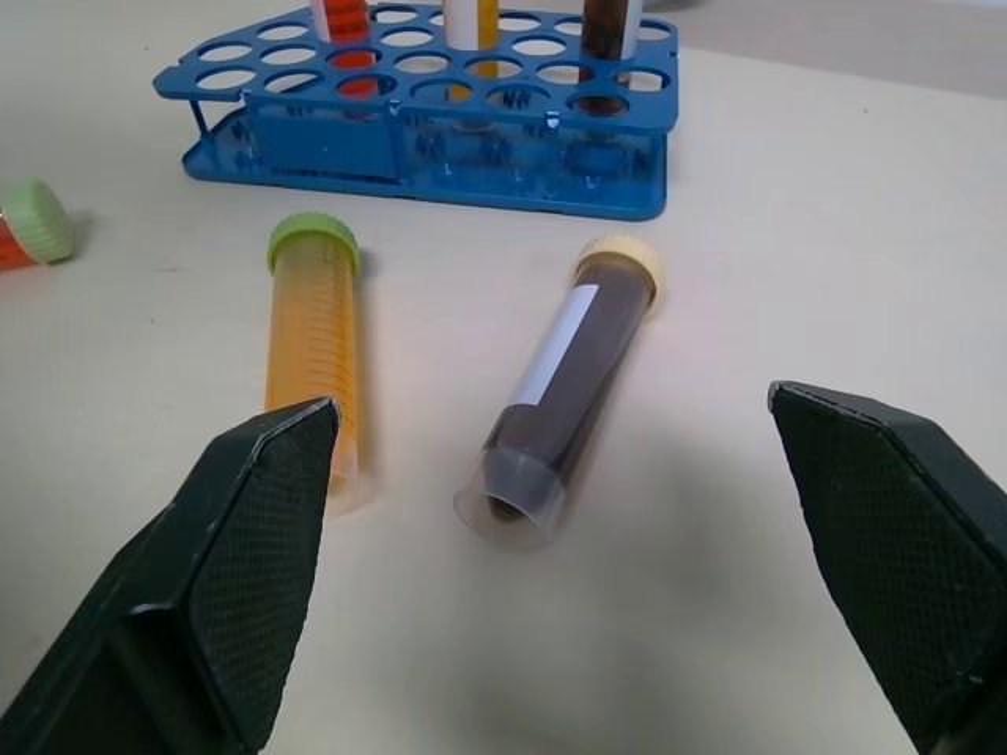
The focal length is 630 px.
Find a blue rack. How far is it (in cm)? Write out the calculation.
Pixel: (397, 126)
Endpoints: (155, 88), (674, 121)
Size in the image = sqrt((674 - 155)^2 + (121 - 88)^2) = 520 px
Real size: about 23.6 cm
Distance = focal length * real size / size in the image = 630 * 23.6 / 520 = 28.6 cm
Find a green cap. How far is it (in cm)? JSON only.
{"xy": [36, 219], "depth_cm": 25.3}
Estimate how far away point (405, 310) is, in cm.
24.3
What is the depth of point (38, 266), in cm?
26.0
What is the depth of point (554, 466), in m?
0.172
